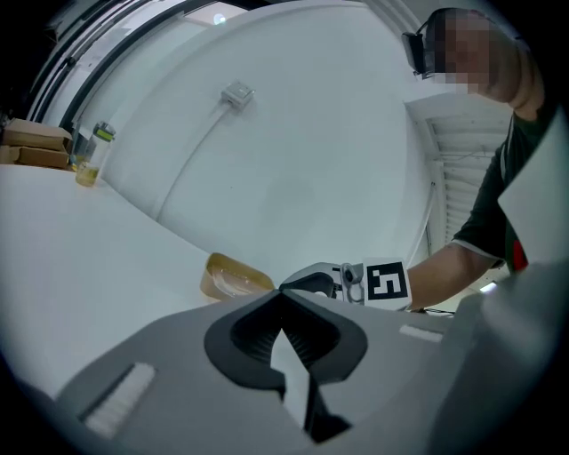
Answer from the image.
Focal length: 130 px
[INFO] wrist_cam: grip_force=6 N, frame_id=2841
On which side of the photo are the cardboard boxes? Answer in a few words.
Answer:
On the left side
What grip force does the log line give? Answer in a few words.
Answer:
6 N
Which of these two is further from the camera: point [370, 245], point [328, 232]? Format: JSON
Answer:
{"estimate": "point [370, 245]"}
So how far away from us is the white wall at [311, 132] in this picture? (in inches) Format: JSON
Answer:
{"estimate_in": 19.2}
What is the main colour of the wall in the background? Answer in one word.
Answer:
White
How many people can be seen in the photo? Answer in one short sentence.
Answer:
There is one person in the photo.
